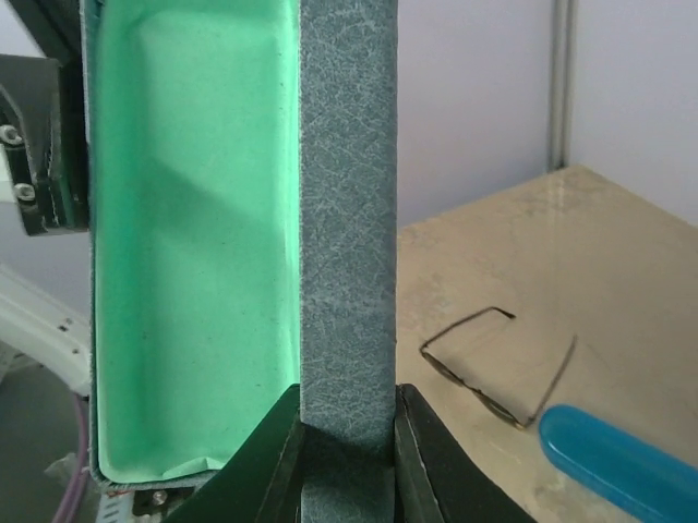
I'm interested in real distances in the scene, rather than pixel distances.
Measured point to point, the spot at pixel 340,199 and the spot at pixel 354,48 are 2.7 centimetres apart.
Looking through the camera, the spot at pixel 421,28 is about 65.4 centimetres away.
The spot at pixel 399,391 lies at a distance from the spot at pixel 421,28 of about 69.2 centimetres.
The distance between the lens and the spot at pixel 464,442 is 45.6 centimetres.
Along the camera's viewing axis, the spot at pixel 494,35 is 68.8 centimetres out.
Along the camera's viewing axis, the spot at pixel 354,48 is 7.6 centimetres out.
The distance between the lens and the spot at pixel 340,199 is 7.7 centimetres.
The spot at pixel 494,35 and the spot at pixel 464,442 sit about 61.8 centimetres from each other.
